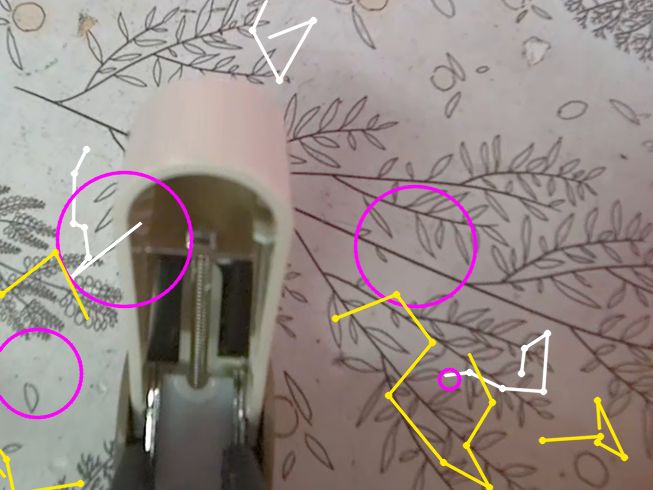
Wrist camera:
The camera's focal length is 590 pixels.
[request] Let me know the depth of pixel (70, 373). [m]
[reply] 0.124 m
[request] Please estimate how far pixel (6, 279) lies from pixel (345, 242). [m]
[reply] 0.077 m
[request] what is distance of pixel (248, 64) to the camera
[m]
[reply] 0.143 m
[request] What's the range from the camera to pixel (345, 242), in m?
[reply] 0.140 m
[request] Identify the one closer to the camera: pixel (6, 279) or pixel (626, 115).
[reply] pixel (6, 279)
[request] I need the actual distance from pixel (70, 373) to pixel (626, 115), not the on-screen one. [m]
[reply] 0.141 m
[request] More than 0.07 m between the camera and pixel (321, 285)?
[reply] yes
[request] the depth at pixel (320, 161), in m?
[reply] 0.142 m
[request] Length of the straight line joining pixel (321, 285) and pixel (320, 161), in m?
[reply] 0.027 m
